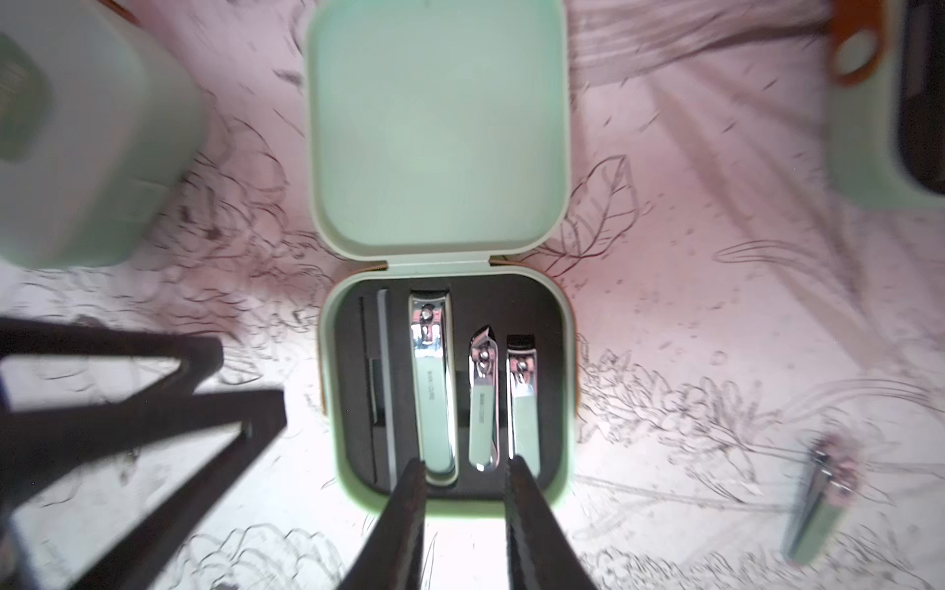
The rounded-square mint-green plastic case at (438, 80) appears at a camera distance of 5.6in.
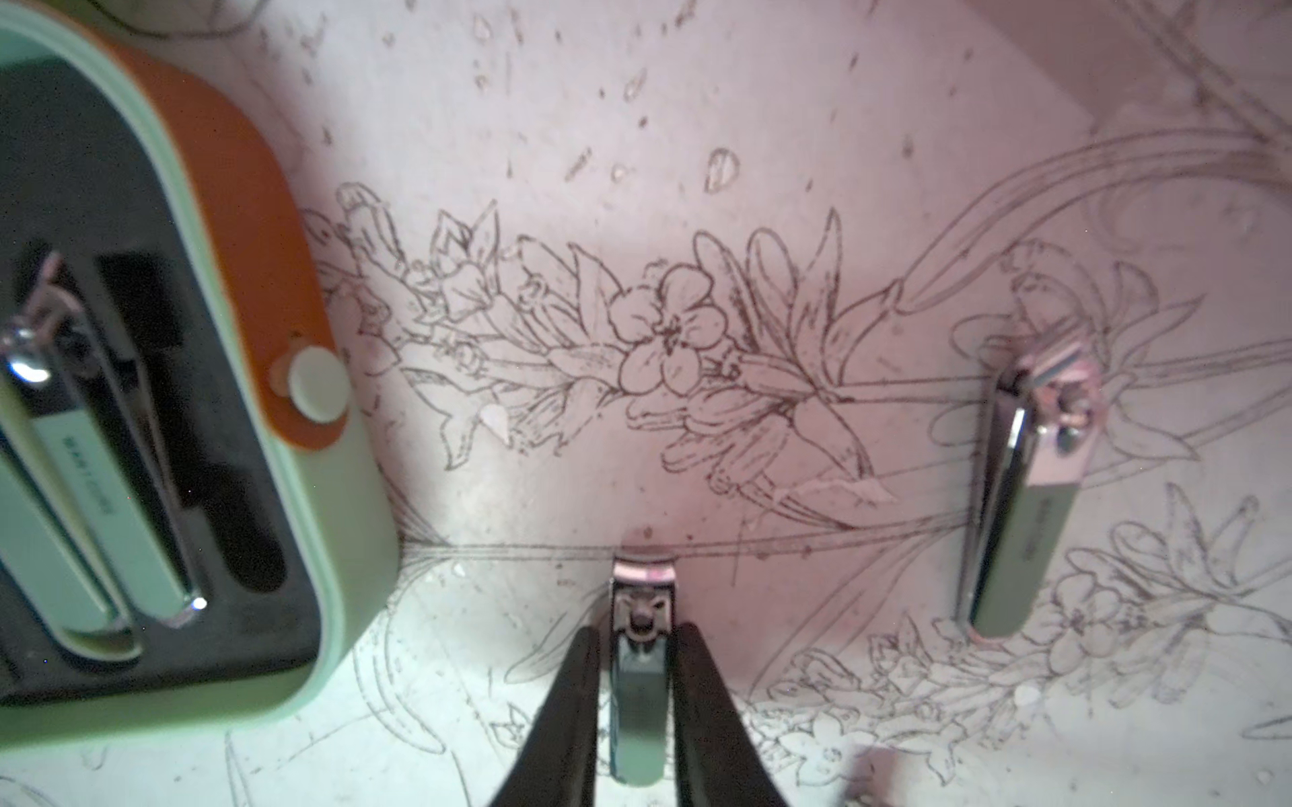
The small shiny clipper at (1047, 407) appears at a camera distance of 2.9in.
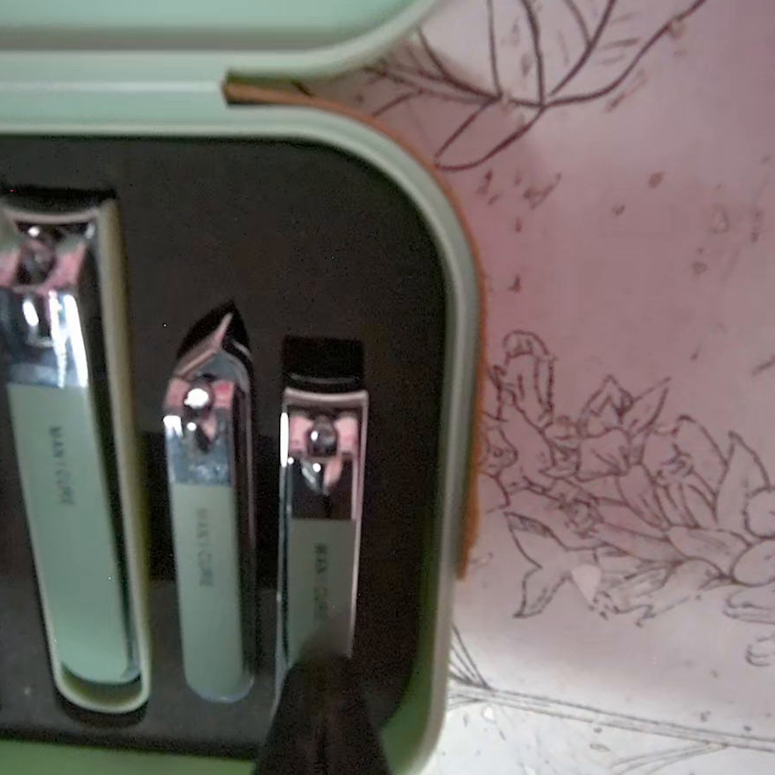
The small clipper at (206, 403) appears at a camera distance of 3.4in.
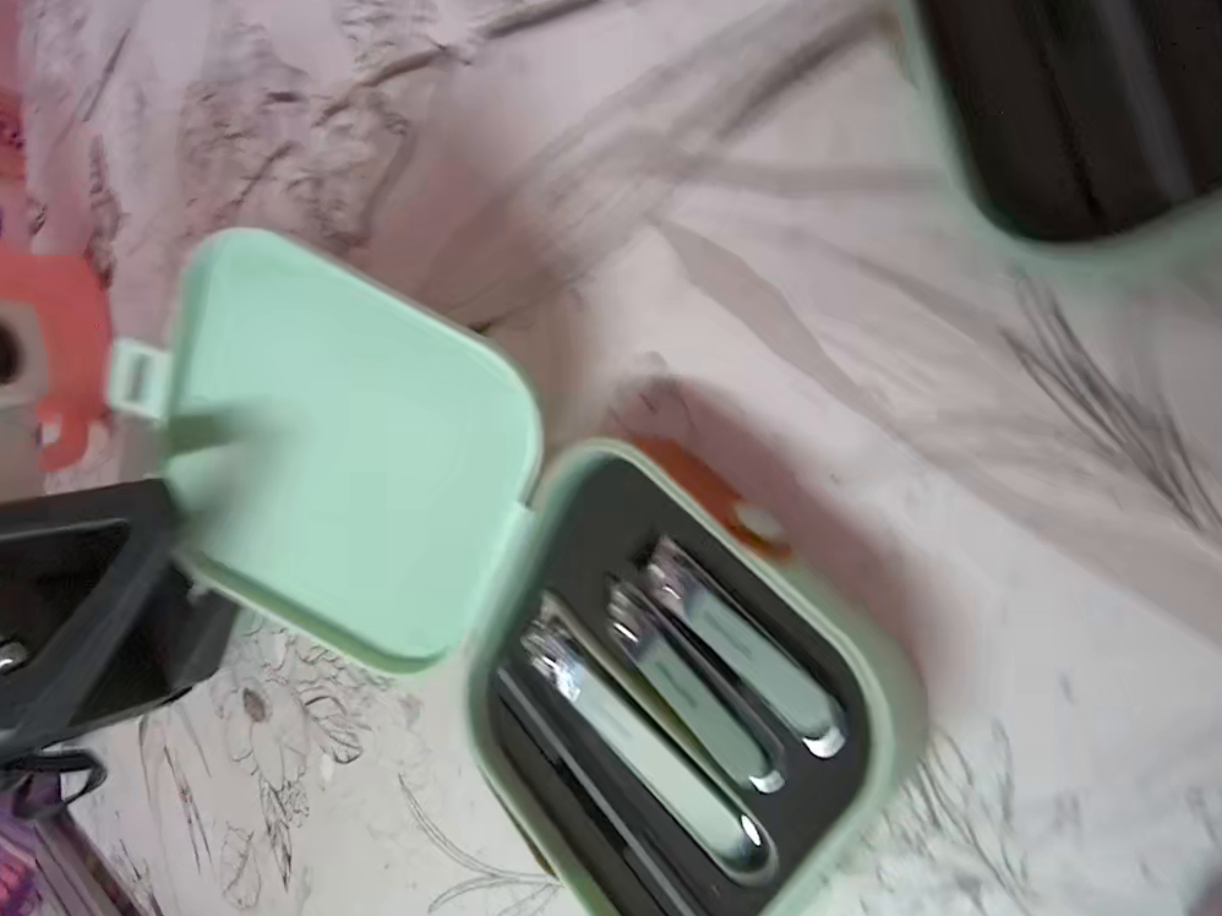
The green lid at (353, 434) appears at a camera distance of 9.3in.
